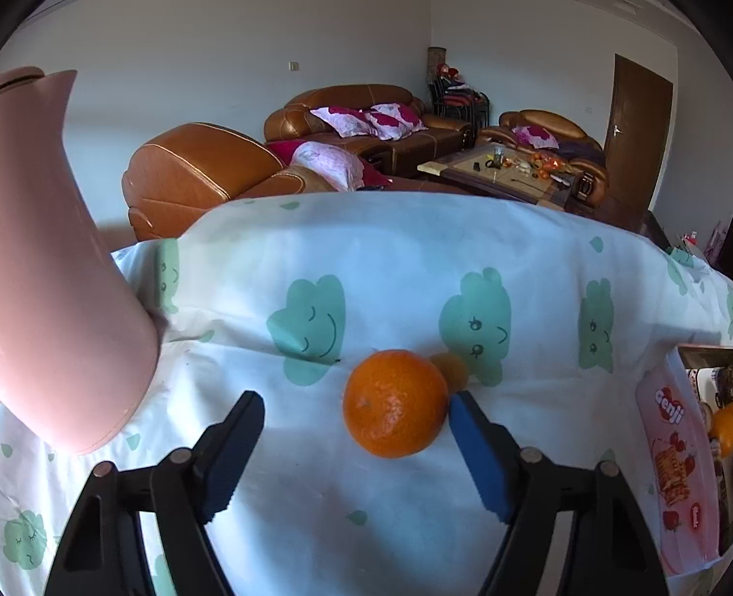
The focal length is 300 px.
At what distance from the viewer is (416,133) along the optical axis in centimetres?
244.6

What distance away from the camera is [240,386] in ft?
0.470

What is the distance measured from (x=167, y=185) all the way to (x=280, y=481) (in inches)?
46.29

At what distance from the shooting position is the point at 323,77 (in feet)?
7.277

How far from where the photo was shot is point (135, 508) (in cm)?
4.6

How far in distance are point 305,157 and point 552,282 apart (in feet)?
3.654

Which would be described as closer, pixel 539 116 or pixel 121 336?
pixel 121 336

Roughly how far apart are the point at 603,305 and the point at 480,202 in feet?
0.367

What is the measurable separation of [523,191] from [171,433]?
1.574m

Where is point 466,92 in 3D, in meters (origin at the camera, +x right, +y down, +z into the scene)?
(1.281, -2.608, 2.950)

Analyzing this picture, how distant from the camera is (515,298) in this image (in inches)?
6.24

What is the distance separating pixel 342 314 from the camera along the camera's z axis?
0.544 ft

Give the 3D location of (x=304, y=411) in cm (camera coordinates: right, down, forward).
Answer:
(-3.1, 5.6, 13.8)

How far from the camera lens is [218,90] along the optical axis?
1.579 meters

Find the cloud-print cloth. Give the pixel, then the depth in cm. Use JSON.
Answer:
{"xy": [533, 247], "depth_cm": 16.1}

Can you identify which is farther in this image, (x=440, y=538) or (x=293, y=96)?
(x=293, y=96)

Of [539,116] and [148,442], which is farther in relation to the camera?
[539,116]

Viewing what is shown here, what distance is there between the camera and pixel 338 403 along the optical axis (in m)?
0.142
